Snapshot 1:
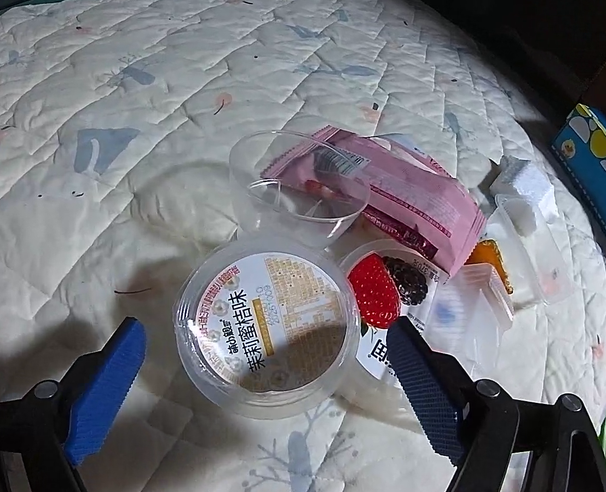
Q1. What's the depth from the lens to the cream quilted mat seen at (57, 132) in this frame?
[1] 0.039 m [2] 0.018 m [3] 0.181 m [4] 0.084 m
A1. 3

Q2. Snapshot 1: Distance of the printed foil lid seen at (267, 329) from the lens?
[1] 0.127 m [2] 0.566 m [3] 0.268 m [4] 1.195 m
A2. 1

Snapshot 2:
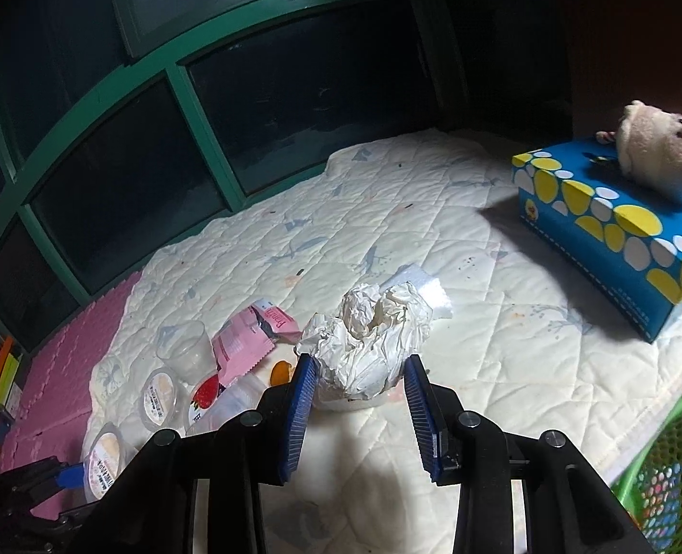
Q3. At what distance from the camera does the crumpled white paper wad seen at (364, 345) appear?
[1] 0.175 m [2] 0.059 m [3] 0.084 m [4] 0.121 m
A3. 4

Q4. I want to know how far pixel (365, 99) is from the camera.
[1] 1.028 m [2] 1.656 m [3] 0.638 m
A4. 3

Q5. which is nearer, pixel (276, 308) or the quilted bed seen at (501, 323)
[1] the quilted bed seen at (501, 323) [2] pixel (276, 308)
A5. 1

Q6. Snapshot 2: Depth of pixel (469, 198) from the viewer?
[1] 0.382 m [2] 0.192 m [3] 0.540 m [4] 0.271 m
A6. 1

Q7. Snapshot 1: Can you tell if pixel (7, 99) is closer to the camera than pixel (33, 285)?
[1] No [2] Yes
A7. 1

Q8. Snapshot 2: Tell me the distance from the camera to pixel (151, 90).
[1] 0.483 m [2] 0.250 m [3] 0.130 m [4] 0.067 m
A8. 1

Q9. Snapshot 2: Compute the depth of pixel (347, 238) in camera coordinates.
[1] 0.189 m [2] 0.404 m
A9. 2

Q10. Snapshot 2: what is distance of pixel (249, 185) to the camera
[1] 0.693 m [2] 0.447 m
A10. 1

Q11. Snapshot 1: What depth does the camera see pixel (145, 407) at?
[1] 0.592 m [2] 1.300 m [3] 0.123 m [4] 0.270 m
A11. 3

